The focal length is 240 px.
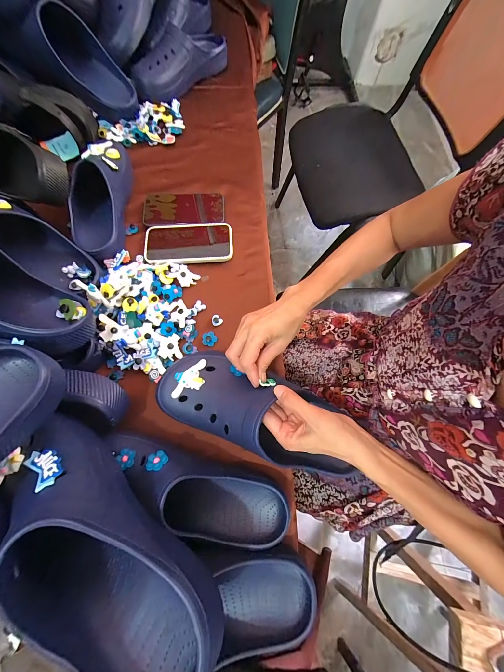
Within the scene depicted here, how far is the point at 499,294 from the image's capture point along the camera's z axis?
198 mm

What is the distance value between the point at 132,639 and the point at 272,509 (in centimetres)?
17.8

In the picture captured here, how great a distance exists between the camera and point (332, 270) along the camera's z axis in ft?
1.160

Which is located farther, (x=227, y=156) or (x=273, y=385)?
(x=227, y=156)

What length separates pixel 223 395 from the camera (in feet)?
1.060

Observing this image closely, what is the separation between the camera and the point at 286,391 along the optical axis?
0.952 feet

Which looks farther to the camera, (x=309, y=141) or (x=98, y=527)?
(x=309, y=141)

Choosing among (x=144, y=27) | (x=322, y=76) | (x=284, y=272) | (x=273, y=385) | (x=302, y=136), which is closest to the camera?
(x=273, y=385)

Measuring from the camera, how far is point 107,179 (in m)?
0.439

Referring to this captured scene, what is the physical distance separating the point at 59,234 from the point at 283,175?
5.033ft

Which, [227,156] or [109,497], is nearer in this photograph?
[109,497]

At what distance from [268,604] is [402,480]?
0.222 meters

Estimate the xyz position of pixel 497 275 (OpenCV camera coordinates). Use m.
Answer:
(0.204, -0.050, 0.199)

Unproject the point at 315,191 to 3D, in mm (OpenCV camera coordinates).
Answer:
(232, -526, 878)

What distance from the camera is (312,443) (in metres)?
0.269

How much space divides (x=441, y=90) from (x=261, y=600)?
1.451 meters

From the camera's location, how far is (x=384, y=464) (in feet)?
0.868

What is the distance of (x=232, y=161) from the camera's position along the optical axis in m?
0.560

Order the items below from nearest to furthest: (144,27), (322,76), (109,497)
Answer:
(109,497) → (144,27) → (322,76)

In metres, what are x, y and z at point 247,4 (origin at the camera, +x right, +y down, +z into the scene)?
(-0.015, -1.049, 0.762)

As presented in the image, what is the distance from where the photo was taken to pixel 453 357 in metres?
0.232

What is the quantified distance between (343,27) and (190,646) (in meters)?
2.468

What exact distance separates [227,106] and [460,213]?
636 mm
